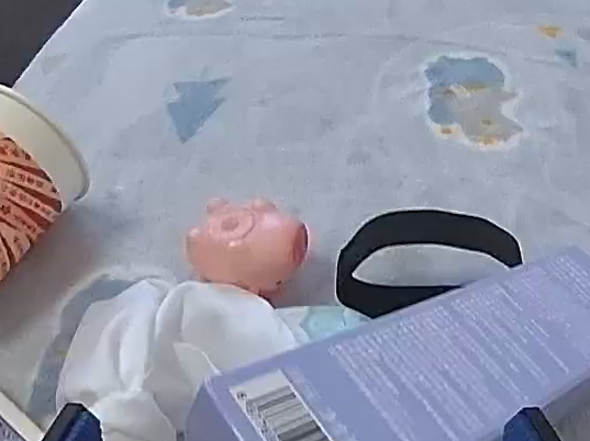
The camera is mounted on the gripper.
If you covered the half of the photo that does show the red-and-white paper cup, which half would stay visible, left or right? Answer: Right
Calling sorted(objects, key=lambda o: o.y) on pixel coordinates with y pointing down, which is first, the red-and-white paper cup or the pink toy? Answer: The red-and-white paper cup
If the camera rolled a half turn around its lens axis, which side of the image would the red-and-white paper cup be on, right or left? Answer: Right
